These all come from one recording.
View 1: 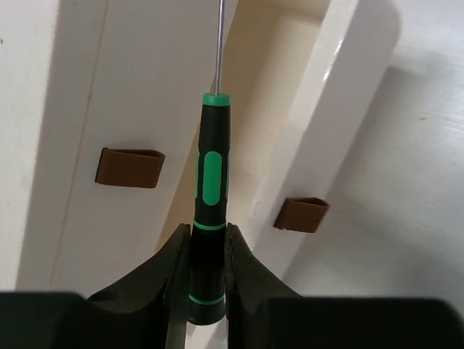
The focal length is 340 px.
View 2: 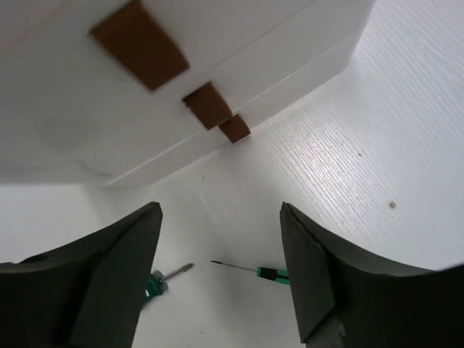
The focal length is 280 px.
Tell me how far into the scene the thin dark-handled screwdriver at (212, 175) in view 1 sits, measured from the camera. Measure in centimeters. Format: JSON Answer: {"answer_cm": 12.6}
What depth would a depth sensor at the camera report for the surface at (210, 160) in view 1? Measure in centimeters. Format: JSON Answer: {"answer_cm": 12.5}
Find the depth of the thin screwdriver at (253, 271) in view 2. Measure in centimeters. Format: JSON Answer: {"answer_cm": 28.9}
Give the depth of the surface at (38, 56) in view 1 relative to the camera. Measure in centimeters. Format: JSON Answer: {"answer_cm": 14.8}
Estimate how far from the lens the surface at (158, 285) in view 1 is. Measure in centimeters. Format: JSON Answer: {"answer_cm": 8.0}
